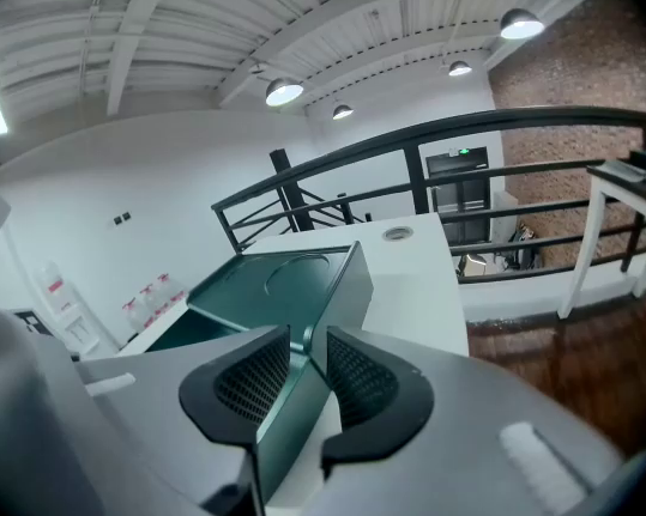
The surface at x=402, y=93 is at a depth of 125 in.
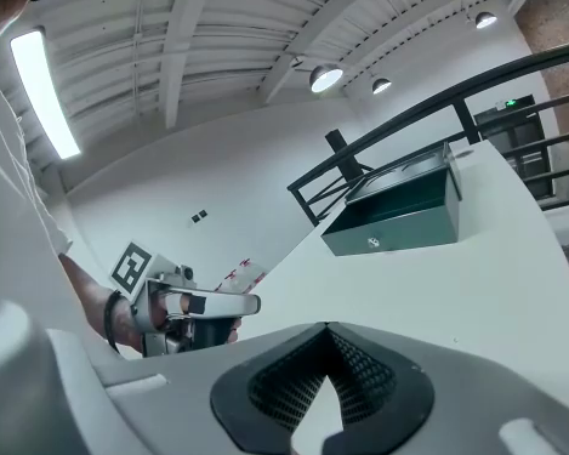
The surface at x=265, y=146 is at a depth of 127 in.
